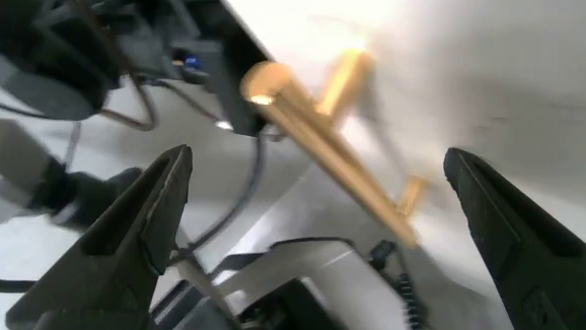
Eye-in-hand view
Q1. The surface at (418, 283) or the surface at (318, 183), farther from camera?
A1. surface at (318, 183)

Q2. Are the camera and the surface at (337, 268) separated by more than 50 inches?
A2. no

Q3. Is the surface at (185, 321) at a shallower depth than the surface at (372, 283)?
A3. yes

Q4. How far does the surface at (330, 253) lie from the point of view of this shot, in inches? Number only.
A4. 26.9

Q5. What's the depth to the surface at (210, 255), in inches? Number only.
A5. 41.2

Q6. Can you measure the surface at (372, 283) to the surface at (418, 283), in inches? Number only.
A6. 5.0

